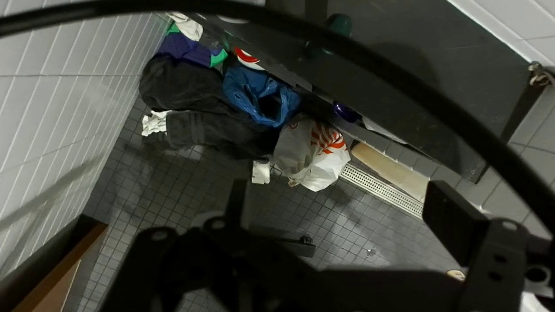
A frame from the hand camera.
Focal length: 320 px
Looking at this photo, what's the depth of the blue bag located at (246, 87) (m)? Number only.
1.19
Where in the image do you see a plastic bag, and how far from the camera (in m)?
(321, 170), 1.43 m
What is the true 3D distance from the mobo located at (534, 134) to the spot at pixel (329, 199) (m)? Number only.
mobo not visible
